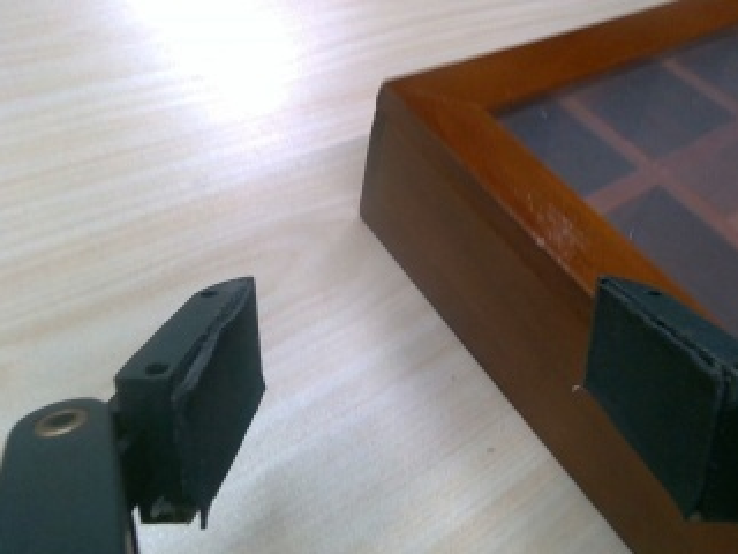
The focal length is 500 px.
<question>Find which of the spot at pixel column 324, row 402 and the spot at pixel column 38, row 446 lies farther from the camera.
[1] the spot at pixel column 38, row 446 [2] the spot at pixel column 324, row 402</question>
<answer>[2] the spot at pixel column 324, row 402</answer>
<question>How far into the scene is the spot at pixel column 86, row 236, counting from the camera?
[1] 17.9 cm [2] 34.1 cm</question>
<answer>[1] 17.9 cm</answer>
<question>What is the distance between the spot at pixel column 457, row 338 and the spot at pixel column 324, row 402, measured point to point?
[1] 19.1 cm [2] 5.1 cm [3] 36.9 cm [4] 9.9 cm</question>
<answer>[2] 5.1 cm</answer>
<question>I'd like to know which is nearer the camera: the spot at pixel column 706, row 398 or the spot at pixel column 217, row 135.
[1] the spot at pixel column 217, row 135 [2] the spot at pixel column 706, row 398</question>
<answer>[2] the spot at pixel column 706, row 398</answer>
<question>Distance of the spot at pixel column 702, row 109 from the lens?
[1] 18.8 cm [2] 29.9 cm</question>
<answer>[1] 18.8 cm</answer>
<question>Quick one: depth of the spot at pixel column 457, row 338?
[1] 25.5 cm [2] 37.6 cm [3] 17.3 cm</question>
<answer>[3] 17.3 cm</answer>
